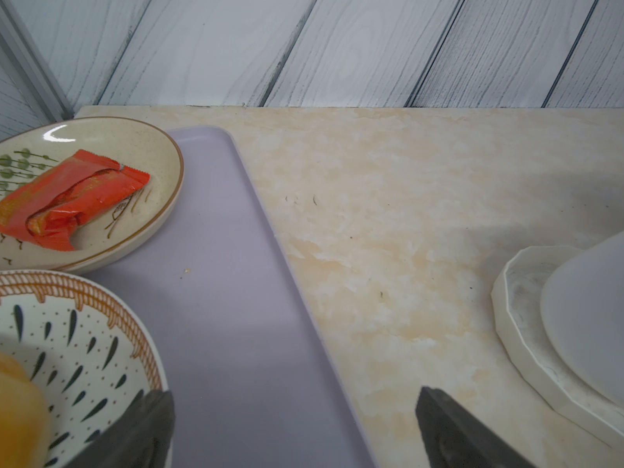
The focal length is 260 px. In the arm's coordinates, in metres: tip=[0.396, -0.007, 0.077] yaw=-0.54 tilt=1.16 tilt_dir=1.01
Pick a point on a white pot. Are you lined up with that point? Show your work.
White pot: pixel (597, 293)
Spot straight below the gripper: (282, 425)
Error right in the picture ≈ 0.172 m
Error up in the picture ≈ 0.052 m
Picture right, in the arm's axes = (cos(yaw), sin(yaw)) = (cos(-0.54), sin(-0.54)) = (0.858, -0.514)
Picture up, in the arm's axes = (-sin(yaw), cos(yaw)) = (0.514, 0.858)
Move = error right × picture right + error up × picture up = 0.172 × (0.858, -0.514) + 0.052 × (0.514, 0.858) = (0.174, -0.044) m
Goal = tip + move = (0.396, -0.007) + (0.174, -0.044) = (0.570, -0.051) m
Length of the move = √(0.174² + (-0.044)²) = 0.179 m
Lined up (within 0.02 m)? 0.179 ≥ 0.02, so no
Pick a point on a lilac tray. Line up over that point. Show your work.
Lilac tray: pixel (207, 285)
Spot straight below the gripper: (282, 425)
Error right in the picture ≈ -0.056 m
Error up in the picture ≈ 0.081 m
Picture right, in the arm's axes = (cos(yaw), sin(yaw)) = (cos(-0.54), sin(-0.54)) = (0.858, -0.514)
Picture up, in the arm's axes = (-sin(yaw), cos(yaw)) = (0.514, 0.858)
Move = error right × picture right + error up × picture up = -0.056 × (0.858, -0.514) + 0.081 × (0.514, 0.858) = (-0.006, 0.098) m
Goal = tip + move = (0.396, -0.007) + (-0.006, 0.098) = (0.390, 0.091) m
Length of the move = √((-0.006)² + 0.098²) = 0.098 m
Lined up already (within 0.02 m)? 0.098 ≥ 0.02, so no
